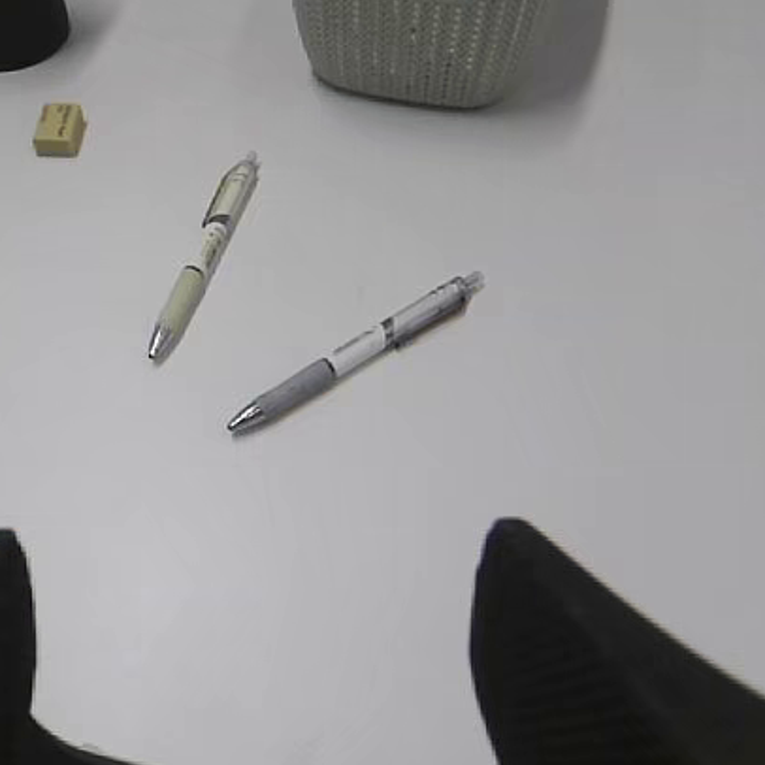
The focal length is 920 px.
[request] Would you say the eraser at (63, 121) is left or right of the gripper?
[reply] left
[request] Report fingertip-to-pen at (453, 296) range. Answer in cm. No need to be exact. Digits only.
[reply] 32
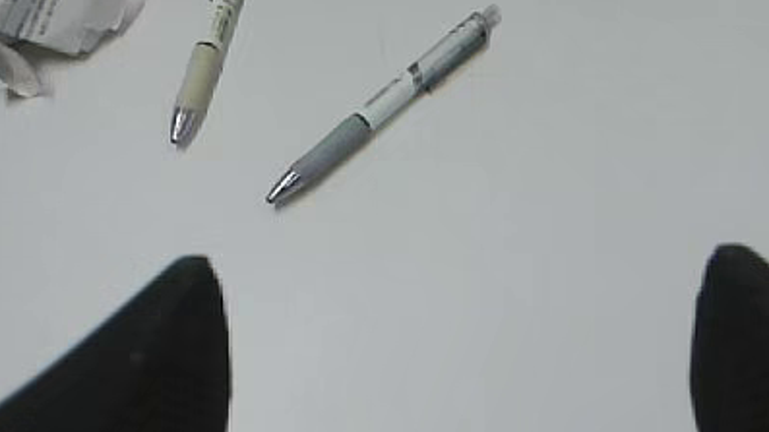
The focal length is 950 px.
[request] Report fingertip-to-pen at (467, 39) range. Answer in cm. No need to be exact. Digits only.
[reply] 32
